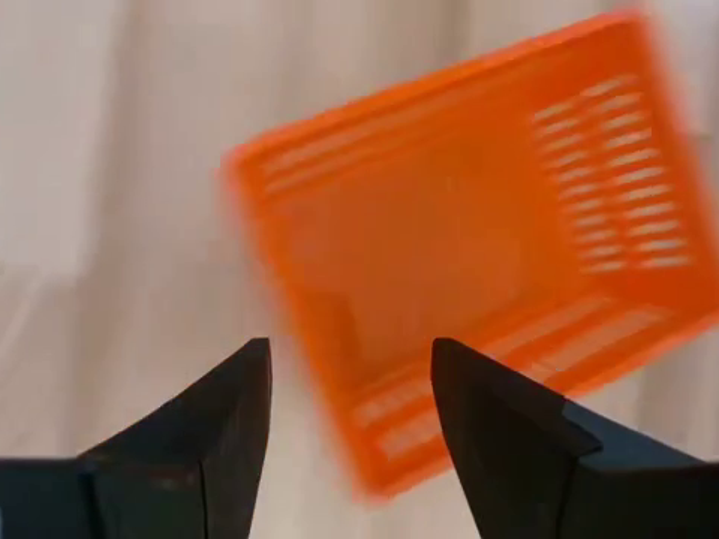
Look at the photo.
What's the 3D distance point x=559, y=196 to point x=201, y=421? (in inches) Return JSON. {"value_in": 7.9}
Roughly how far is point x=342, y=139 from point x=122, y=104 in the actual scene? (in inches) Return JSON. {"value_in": 3.3}
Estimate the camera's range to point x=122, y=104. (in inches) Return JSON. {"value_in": 6.9}
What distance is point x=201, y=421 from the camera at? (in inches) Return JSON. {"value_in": 2.6}
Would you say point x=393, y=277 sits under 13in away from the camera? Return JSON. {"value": true}
